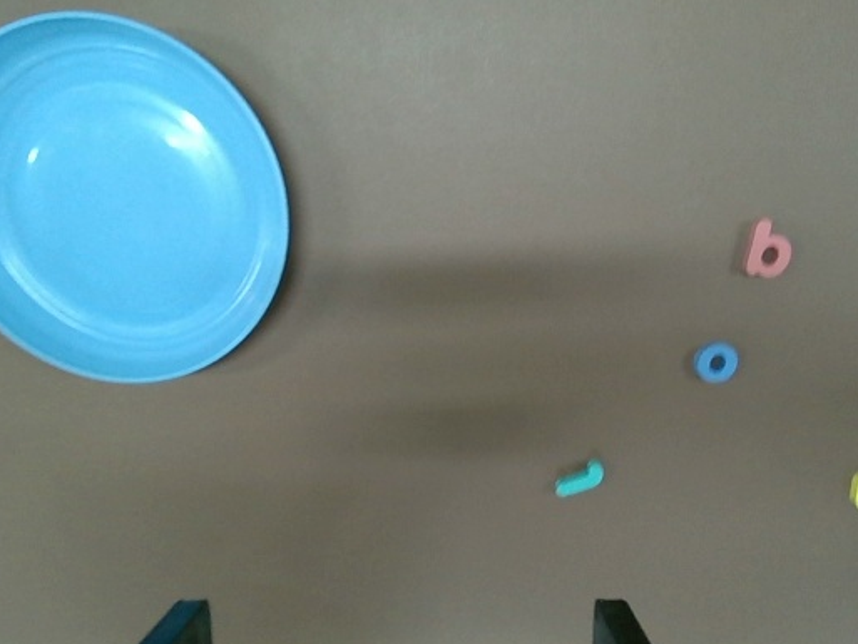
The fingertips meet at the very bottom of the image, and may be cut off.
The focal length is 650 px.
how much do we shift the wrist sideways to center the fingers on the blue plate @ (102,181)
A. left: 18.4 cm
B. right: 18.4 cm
A
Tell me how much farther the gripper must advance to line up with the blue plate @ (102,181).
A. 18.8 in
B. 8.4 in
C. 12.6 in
B
